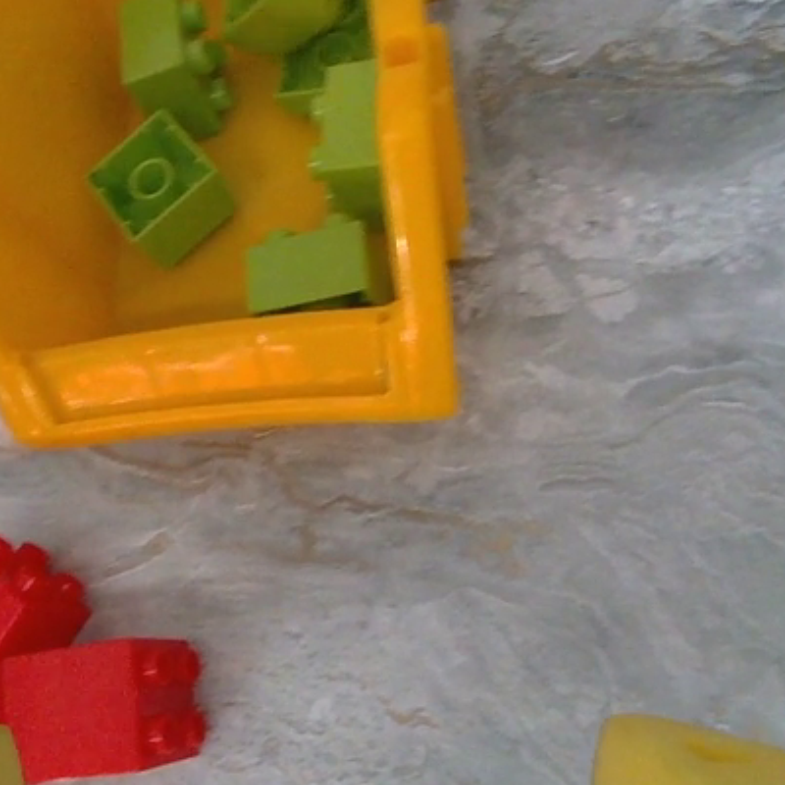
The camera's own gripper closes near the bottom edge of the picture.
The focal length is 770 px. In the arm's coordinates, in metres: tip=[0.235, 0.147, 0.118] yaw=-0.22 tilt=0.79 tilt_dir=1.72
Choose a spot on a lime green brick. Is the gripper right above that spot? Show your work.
Lime green brick: pixel (332, 265)
Going straight down, the gripper lands at: (454, 721)
Gap right in the picture: about -0.015 m
Gap up in the picture: about 0.107 m
Picture right, in the arm's axes = (cos(yaw), sin(yaw)) = (cos(-0.22), sin(-0.22)) = (0.976, -0.218)
Picture up, in the arm's axes = (-sin(yaw), cos(yaw)) = (0.218, 0.976)
Move = gap right * picture right + gap up * picture up = -0.015 * (0.976, -0.218) + 0.107 * (0.218, 0.976) = (0.009, 0.108) m
New position = tip + move = (0.235, 0.147) + (0.009, 0.108) = (0.244, 0.255) m
Length of the move = sqrt(0.009^2 + 0.108^2) = 0.108 m
Lined up (within 0.02 m)? 0.108 >= 0.02, so no
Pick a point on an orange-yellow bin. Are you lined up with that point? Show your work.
Orange-yellow bin: pixel (93, 344)
Going straight down, the gripper lands at: (454, 721)
Gap right in the picture: about -0.074 m
Gap up in the picture: about 0.092 m
Picture right, in the arm's axes = (cos(yaw), sin(yaw)) = (cos(-0.22), sin(-0.22)) = (0.976, -0.218)
Picture up, in the arm's axes = (-sin(yaw), cos(yaw)) = (0.218, 0.976)
Move = gap right * picture right + gap up * picture up = -0.074 * (0.976, -0.218) + 0.092 * (0.218, 0.976) = (-0.052, 0.106) m
New position = tip + move = (0.235, 0.147) + (-0.052, 0.106) = (0.183, 0.253) m
Length of the move = sqrt((-0.052)^2 + 0.106^2) = 0.118 m
Lined up (within 0.02 m)? 0.118 >= 0.02, so no
